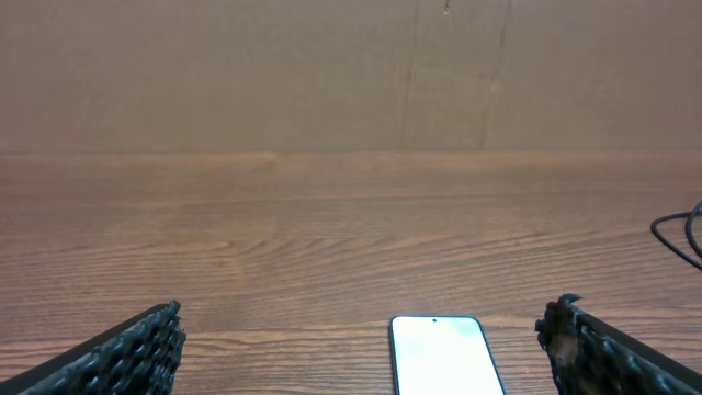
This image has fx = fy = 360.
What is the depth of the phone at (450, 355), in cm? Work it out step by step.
Actual size ≈ 7.6 cm
Endpoints: (393, 355), (490, 355)
Apparent size = 490 − 393 = 97 px
Depth = focal length × actual size ÷ apparent size = 360 × 7.6 ÷ 97 = 28.2 cm
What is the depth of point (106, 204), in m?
0.45
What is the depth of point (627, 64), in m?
0.60
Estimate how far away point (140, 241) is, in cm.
38.8
